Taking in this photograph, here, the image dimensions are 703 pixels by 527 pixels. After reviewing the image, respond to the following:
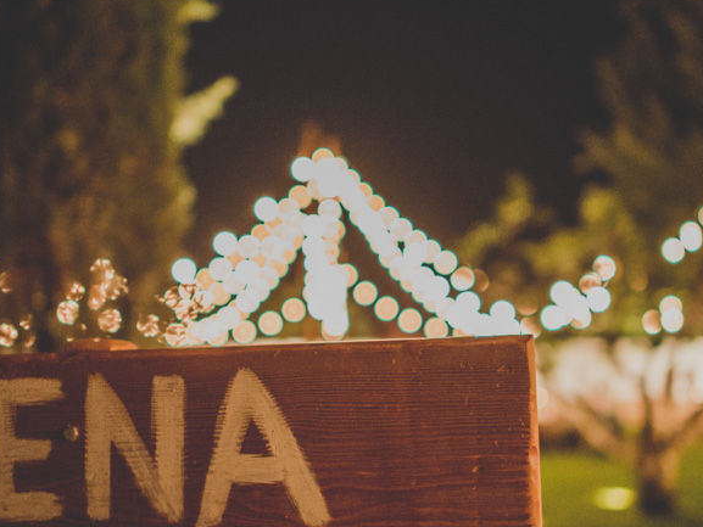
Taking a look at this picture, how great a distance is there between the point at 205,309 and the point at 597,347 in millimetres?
8931

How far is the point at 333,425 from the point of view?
46.3 inches

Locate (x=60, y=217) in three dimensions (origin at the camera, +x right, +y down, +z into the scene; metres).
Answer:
(-1.38, -0.22, 3.61)

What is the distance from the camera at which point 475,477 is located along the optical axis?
1112 millimetres

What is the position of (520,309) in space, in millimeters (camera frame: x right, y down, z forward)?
(2090, 576, 9246)

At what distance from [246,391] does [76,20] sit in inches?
123

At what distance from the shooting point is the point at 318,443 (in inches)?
46.3

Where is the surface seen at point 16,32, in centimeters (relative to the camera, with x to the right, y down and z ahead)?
(-162, -112, 374)

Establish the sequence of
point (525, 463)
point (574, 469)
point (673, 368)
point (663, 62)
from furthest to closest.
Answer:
point (663, 62), point (574, 469), point (673, 368), point (525, 463)

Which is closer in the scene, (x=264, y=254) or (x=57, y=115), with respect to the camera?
(x=57, y=115)

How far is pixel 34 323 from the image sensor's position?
2.90 meters

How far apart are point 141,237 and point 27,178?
614 millimetres

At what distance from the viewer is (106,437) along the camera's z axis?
49.8 inches

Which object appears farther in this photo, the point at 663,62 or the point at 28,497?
the point at 663,62

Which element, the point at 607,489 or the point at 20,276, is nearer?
the point at 20,276

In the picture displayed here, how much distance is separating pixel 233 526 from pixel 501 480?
0.44 metres

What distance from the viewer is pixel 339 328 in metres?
5.10

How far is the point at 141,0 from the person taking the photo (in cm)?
400

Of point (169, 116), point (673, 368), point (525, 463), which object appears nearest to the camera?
point (525, 463)

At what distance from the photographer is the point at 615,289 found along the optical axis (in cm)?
907

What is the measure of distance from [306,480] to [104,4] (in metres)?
3.34

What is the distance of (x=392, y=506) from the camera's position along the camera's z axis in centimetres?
112

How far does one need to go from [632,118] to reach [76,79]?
15.7m
